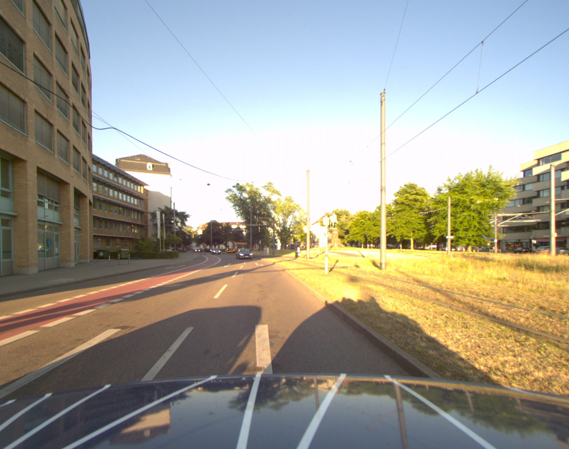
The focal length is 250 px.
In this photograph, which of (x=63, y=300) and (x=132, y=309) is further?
(x=63, y=300)

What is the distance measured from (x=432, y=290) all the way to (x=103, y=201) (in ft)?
158

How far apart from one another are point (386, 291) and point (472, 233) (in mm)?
51201

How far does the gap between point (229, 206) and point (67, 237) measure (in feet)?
166

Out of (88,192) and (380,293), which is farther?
(88,192)

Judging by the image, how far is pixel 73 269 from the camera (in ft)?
57.3

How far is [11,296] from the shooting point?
325 inches

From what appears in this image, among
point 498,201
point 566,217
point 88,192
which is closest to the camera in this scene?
point 88,192

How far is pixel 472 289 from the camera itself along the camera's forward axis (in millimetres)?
9906

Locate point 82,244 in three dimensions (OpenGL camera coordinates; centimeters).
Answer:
(-2030, -193, -2301)

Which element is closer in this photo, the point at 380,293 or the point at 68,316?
the point at 68,316

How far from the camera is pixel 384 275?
14.2 m

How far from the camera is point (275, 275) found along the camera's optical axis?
14456mm

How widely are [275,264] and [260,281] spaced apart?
10.6 m

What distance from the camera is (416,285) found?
36.9 ft

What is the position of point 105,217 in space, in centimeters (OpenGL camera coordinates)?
(-2954, 113, -3852)

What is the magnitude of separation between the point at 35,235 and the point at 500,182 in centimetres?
6357

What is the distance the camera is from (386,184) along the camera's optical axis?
16825mm

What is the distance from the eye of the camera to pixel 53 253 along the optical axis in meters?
17.1

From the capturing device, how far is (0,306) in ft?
22.9

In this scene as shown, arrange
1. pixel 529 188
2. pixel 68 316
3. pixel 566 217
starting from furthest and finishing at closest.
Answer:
1. pixel 529 188
2. pixel 566 217
3. pixel 68 316

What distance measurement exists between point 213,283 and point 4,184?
559 inches

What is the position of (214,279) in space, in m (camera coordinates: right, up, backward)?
(-3.87, -3.01, -13.12)
